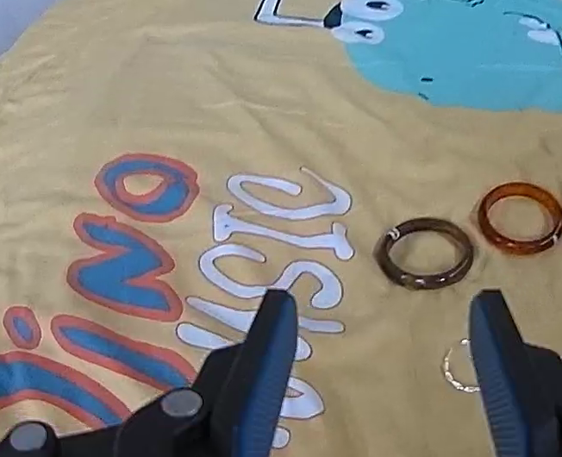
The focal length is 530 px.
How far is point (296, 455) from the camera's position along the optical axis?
0.311 metres

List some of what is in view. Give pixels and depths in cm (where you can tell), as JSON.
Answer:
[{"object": "dark brown mottled bangle", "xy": [424, 257]}, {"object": "yellow bedspread", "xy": [65, 67], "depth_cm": 69.3}, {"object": "amber-orange translucent bangle", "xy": [523, 220]}]

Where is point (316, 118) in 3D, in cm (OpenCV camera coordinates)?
(3.6, -11.2, 53.5)

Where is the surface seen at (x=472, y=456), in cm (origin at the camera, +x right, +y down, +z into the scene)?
(11.3, 14.7, 29.6)

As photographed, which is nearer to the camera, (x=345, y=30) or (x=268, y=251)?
(x=268, y=251)

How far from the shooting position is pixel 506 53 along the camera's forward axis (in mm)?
588

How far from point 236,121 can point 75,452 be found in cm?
48.4

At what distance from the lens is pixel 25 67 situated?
2.366 ft

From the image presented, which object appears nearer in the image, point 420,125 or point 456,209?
point 456,209

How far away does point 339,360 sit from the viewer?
355 mm

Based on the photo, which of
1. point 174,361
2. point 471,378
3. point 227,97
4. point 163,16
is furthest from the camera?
point 163,16

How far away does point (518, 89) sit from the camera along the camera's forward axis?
537mm

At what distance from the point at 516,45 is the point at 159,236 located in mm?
495

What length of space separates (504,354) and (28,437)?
0.085m

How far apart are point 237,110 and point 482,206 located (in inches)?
10.66

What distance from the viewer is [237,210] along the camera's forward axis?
46.1cm

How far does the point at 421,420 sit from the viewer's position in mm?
318

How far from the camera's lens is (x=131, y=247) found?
44.3 centimetres
